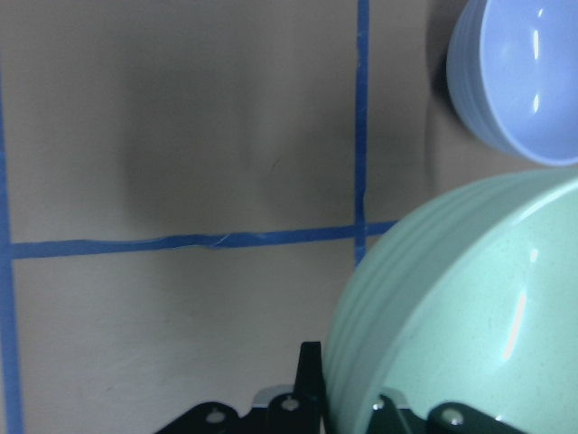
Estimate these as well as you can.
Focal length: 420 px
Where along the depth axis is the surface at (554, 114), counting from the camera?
0.341 meters
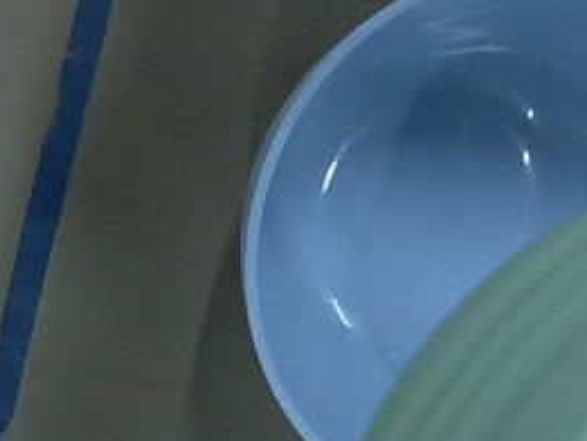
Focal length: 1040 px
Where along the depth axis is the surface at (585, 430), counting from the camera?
0.101 meters
